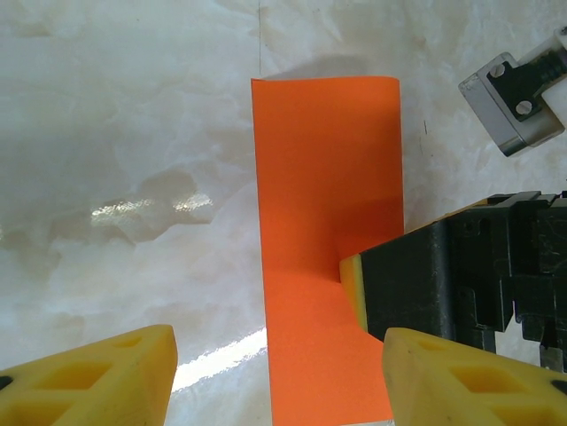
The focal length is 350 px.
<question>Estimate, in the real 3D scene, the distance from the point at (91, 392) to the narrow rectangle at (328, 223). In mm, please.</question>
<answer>156 millimeters</answer>
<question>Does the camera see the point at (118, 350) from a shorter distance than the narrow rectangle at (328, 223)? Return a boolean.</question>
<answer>True</answer>
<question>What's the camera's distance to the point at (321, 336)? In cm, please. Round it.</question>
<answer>20 centimeters</answer>
